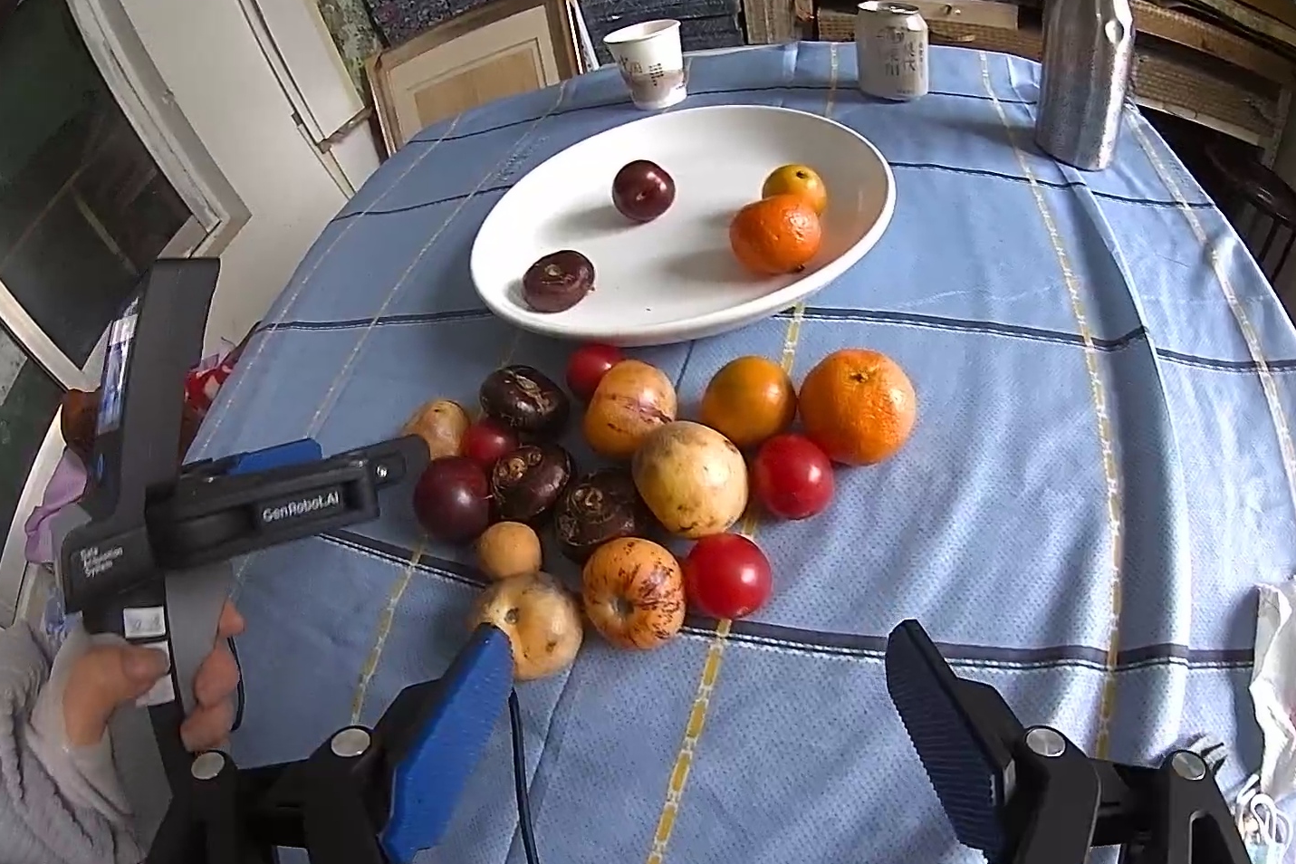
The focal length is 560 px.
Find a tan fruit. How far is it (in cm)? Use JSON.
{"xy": [530, 619], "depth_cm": 19.1}
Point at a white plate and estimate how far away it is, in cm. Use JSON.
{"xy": [699, 153], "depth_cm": 36.1}
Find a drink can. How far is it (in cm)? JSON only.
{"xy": [892, 50], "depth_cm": 34.6}
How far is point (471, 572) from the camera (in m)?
0.238
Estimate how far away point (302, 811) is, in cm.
5.8
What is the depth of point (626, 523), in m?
0.212
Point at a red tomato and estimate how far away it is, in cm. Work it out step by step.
Pixel: (728, 576)
Edge pixels: (684, 582), (771, 570)
Size in pixels = sqrt((771 - 684)**2 + (582 - 570)**2) = 88 px
Physical size ~ 3.1 cm
Distance from the camera = focal length * physical size / size in pixels = 560 * 3.1 / 88 = 19.7 cm
